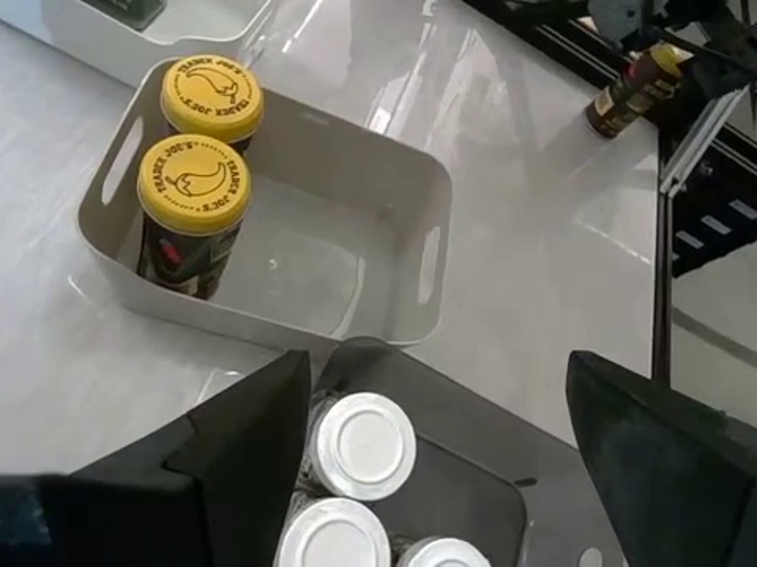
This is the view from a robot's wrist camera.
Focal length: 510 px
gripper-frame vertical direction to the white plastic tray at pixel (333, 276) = down
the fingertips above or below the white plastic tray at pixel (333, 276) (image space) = below
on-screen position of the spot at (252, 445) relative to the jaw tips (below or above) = below
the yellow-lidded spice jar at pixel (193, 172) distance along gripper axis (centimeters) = 14
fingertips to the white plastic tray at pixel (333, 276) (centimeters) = 26
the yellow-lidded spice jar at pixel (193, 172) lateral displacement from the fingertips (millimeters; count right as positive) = -105
